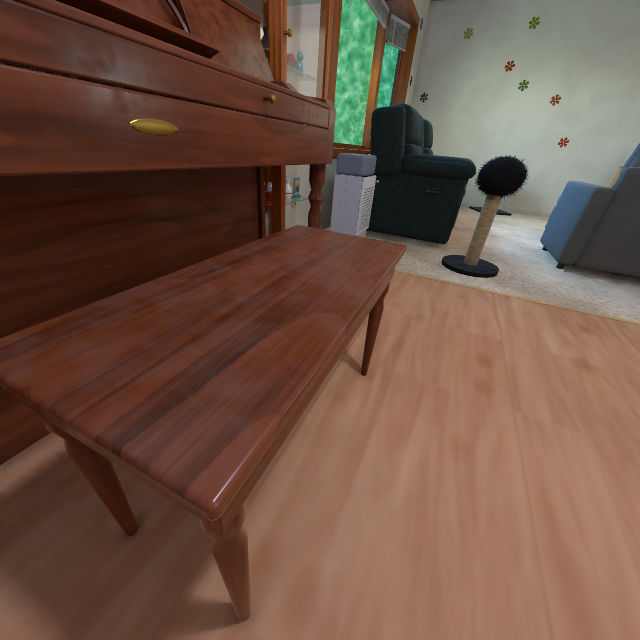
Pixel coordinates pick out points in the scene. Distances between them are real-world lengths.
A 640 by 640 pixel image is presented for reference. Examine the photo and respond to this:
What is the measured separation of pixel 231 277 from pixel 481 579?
28.83 inches

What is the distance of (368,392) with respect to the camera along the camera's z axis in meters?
0.932

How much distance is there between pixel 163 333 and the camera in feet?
1.183

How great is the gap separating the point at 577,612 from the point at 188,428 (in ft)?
2.489

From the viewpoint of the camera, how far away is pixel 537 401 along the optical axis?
95.2cm

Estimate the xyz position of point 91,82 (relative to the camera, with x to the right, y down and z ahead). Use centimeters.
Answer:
(-29.0, -30.1, 36.3)

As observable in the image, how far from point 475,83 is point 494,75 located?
229 mm

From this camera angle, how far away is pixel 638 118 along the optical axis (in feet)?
11.688

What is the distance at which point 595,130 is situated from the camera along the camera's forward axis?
147.94 inches

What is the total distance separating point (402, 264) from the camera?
2.023m

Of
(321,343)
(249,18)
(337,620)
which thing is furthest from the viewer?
(249,18)

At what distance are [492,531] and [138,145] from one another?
3.203 feet

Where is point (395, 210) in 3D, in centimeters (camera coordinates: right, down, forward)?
(65.8, -95.4, 249.3)

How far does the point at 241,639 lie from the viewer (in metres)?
0.452

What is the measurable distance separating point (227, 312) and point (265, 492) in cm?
46.0

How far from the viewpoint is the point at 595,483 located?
71.9 centimetres

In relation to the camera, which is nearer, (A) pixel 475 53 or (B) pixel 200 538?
(B) pixel 200 538

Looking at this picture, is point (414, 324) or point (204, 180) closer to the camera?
point (204, 180)

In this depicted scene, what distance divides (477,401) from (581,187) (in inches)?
86.75

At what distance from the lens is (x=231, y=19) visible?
0.840 m

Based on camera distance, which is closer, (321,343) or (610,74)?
(321,343)

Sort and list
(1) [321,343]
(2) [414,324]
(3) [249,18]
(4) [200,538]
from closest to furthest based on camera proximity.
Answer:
(1) [321,343] < (4) [200,538] < (3) [249,18] < (2) [414,324]

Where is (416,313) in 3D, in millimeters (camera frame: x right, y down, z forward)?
(478, -32, 1417)
